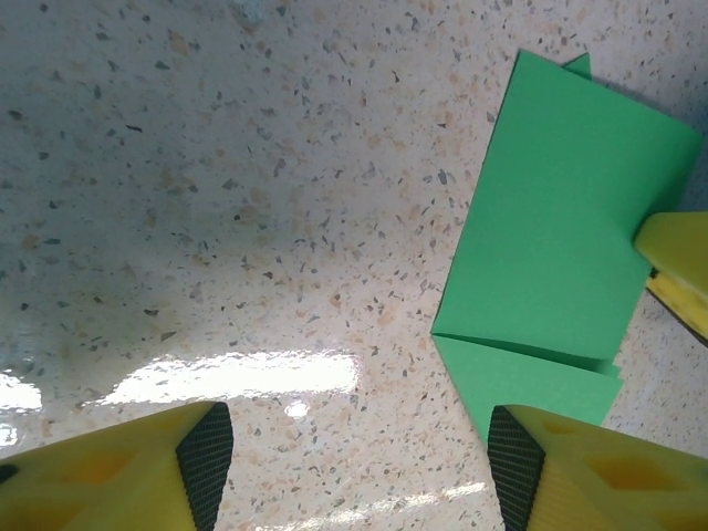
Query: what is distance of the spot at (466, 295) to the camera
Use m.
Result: 0.154
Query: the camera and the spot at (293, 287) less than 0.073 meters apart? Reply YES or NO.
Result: NO
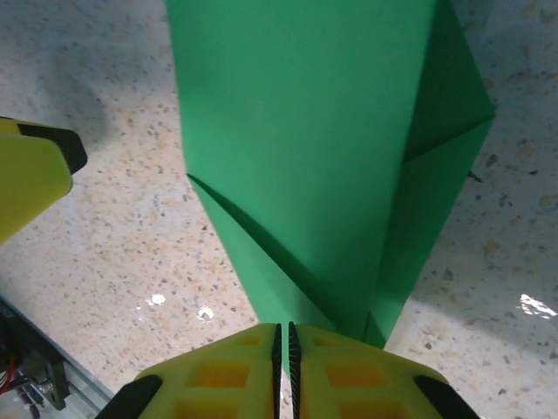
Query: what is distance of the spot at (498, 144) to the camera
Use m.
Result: 0.080
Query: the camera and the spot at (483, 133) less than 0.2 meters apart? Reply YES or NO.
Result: YES
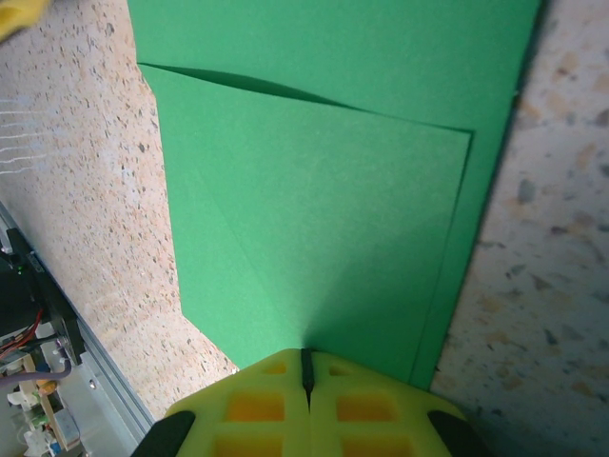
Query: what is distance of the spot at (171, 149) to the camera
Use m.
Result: 0.109
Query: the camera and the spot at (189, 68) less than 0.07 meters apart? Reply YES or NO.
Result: NO
